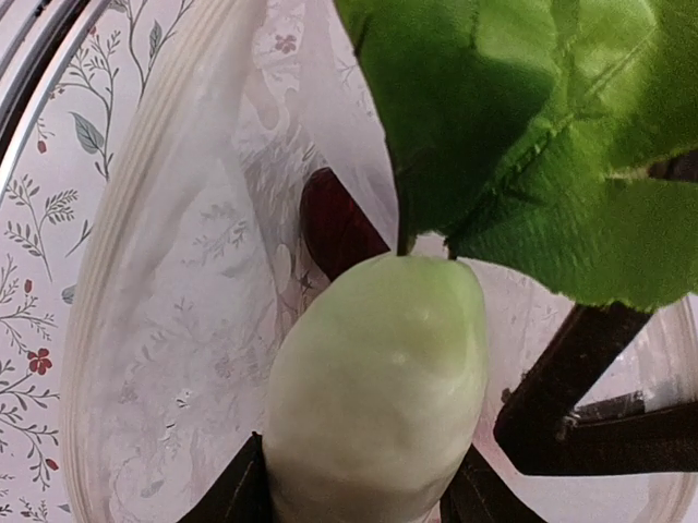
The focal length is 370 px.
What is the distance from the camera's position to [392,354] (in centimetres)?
6.5

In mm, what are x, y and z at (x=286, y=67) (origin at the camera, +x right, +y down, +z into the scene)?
(-49, -146, 253)

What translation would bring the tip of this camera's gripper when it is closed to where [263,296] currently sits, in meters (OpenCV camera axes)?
(-0.063, -0.026, 0.164)

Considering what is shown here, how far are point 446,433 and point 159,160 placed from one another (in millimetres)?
227

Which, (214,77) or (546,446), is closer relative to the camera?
(546,446)

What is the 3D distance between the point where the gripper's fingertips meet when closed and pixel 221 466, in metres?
0.211

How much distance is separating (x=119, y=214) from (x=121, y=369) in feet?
0.333

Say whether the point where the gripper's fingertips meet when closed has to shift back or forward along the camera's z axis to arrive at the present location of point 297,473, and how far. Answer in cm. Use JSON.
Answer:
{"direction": "back", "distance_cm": 2.5}

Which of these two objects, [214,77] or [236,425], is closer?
[214,77]

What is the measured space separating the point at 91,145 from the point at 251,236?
12.7cm

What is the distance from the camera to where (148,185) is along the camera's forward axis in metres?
0.210

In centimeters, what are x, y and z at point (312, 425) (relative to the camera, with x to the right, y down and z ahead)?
(-0.7, 3.2, 6.7)

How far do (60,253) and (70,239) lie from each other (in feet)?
0.036

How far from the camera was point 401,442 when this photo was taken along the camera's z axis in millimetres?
64

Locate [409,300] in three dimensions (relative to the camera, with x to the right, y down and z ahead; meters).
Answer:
(0.011, 0.008, 0.068)

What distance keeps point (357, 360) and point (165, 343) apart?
0.203 meters

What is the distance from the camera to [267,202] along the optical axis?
0.836 ft

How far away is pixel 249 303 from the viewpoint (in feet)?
0.826

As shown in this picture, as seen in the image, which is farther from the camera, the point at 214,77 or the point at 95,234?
the point at 214,77

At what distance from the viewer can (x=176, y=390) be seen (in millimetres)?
226

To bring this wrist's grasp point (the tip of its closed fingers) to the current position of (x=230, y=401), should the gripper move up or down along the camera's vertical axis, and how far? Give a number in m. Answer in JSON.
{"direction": "down", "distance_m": 0.051}

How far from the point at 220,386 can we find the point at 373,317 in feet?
0.708

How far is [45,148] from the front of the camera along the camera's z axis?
0.559 ft

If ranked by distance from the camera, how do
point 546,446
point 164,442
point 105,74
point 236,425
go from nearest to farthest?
1. point 546,446
2. point 105,74
3. point 164,442
4. point 236,425

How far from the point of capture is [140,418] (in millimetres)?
212

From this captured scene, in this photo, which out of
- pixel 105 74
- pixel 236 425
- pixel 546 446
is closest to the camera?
pixel 546 446

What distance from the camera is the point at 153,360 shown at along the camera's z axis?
8.55 inches
